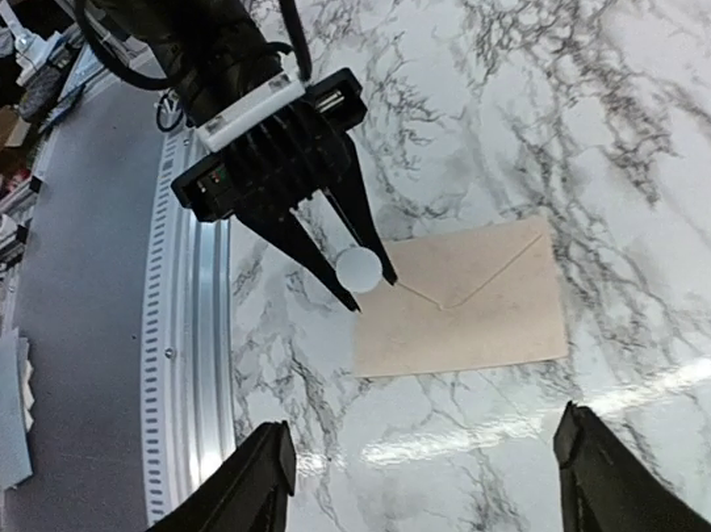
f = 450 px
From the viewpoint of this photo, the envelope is 13.1 inches away.
